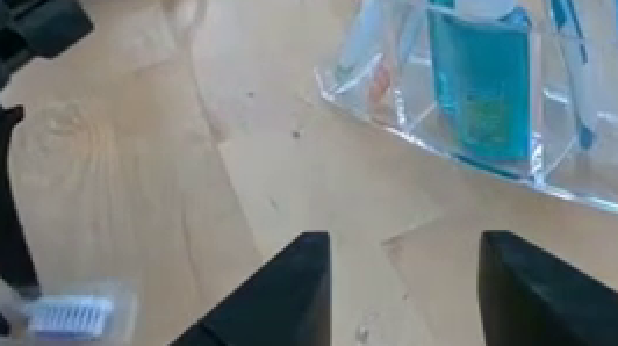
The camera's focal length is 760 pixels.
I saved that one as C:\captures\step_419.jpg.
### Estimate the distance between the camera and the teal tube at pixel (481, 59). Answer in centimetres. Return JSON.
{"value_cm": 29}

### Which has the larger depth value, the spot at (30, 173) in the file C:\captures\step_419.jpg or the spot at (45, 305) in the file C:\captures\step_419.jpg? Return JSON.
{"value": "spot at (30, 173) in the file C:\\captures\\step_419.jpg"}

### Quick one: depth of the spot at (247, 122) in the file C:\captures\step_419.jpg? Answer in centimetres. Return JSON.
{"value_cm": 38}

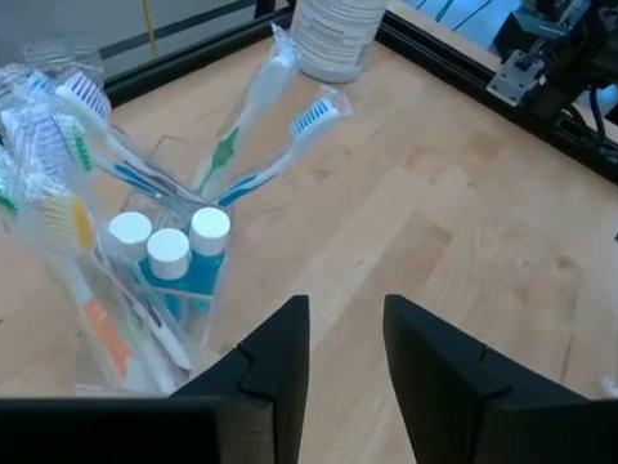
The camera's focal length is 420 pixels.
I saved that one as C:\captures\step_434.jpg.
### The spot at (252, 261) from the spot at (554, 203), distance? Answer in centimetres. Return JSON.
{"value_cm": 39}

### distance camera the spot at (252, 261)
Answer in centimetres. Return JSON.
{"value_cm": 35}

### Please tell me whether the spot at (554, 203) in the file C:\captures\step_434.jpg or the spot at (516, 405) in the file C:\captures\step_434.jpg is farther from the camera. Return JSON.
{"value": "spot at (554, 203) in the file C:\\captures\\step_434.jpg"}

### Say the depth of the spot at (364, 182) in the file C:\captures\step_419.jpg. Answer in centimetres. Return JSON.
{"value_cm": 34}

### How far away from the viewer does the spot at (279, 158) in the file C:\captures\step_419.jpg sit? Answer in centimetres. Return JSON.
{"value_cm": 36}

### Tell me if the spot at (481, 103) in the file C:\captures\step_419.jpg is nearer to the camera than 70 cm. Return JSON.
{"value": true}

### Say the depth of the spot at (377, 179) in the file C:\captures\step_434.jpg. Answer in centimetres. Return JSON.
{"value_cm": 45}

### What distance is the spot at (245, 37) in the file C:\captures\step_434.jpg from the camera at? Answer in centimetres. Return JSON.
{"value_cm": 53}

